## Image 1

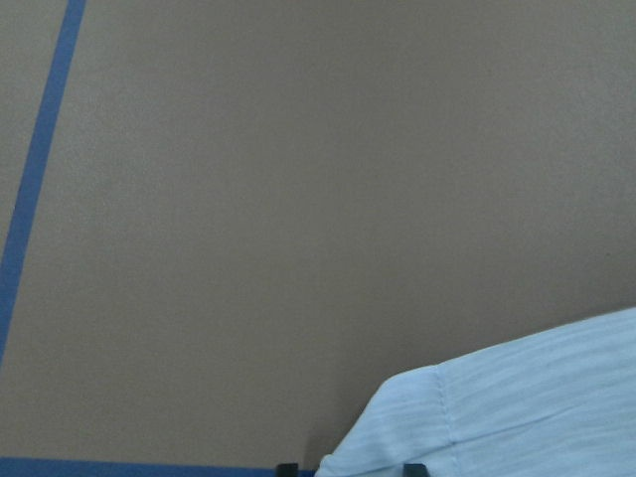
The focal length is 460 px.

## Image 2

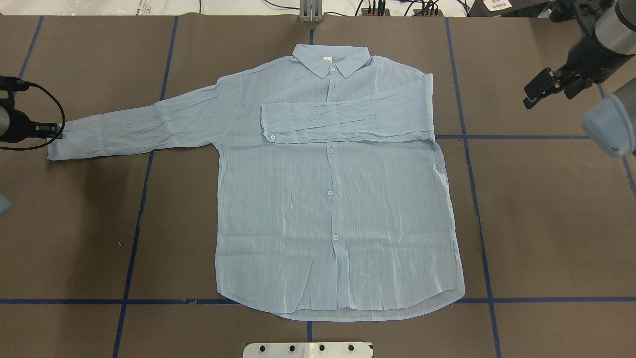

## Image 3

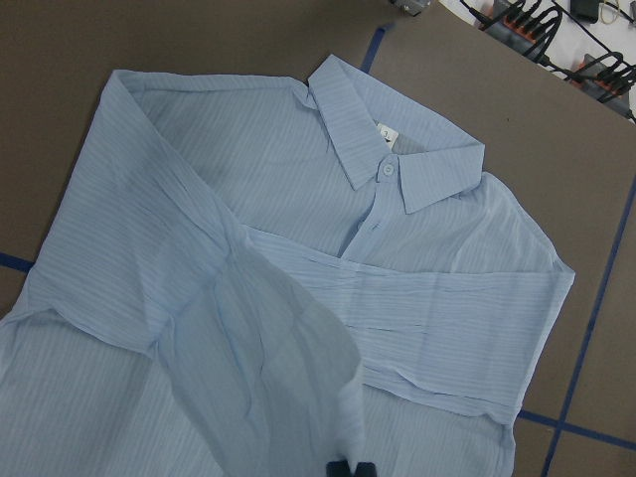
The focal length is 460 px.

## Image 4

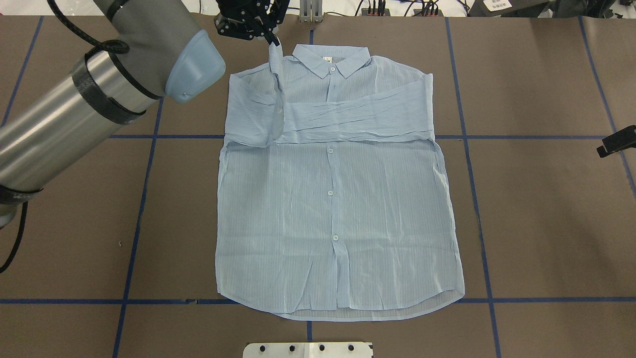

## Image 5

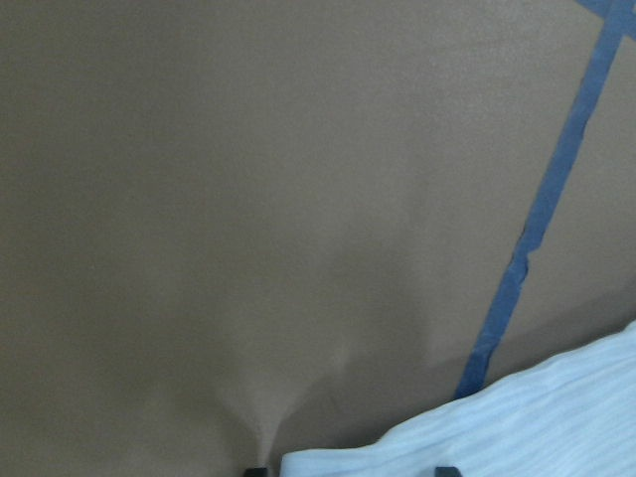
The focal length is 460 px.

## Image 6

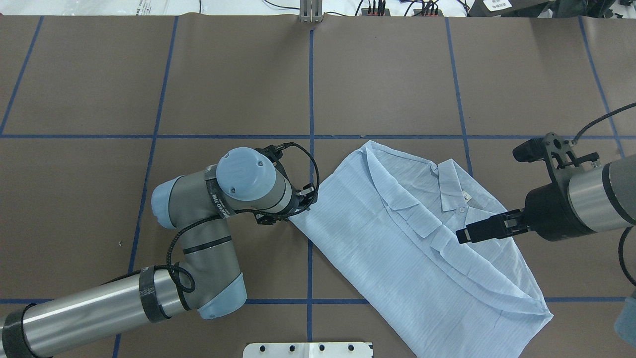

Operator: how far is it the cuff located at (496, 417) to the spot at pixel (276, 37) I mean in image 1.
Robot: 0.188 meters
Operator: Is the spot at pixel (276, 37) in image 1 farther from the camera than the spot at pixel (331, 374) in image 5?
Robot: Yep
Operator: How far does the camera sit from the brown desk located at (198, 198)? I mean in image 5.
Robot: 0.150 meters
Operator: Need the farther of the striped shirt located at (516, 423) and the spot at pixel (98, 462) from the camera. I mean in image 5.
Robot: The striped shirt located at (516, 423)
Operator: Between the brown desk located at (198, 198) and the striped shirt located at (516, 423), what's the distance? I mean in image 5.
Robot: 0.143 meters
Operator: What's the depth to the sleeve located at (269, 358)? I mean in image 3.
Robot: 0.241 meters
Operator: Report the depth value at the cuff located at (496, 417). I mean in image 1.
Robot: 0.156 meters
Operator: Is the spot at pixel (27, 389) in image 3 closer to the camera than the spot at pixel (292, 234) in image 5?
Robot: Nope
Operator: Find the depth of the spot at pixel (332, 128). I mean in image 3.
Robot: 0.469 meters
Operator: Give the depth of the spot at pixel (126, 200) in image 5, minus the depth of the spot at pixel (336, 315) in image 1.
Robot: -0.029 meters
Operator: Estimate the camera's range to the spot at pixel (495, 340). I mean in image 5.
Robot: 0.175 meters
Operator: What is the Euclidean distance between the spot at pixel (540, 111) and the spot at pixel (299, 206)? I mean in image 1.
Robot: 0.110 meters
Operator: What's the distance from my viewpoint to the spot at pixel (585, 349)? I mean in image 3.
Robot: 0.586 meters
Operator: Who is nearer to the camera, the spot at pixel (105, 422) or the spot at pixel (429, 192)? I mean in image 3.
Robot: The spot at pixel (105, 422)
